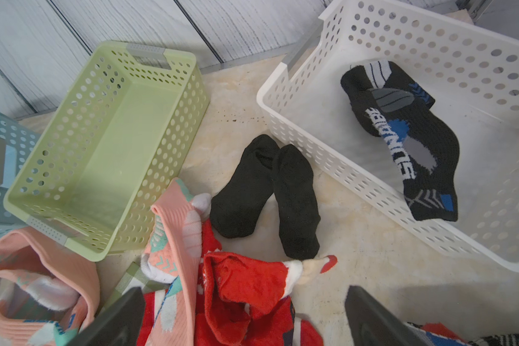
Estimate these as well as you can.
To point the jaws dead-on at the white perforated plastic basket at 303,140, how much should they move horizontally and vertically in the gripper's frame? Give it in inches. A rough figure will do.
Right: 3 inches; up: 0 inches.
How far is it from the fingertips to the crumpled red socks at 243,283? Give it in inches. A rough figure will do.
5 inches.
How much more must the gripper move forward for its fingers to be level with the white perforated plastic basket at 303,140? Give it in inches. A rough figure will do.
7 inches.
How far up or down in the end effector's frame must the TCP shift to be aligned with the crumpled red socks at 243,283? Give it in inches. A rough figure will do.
Down: 4 inches.
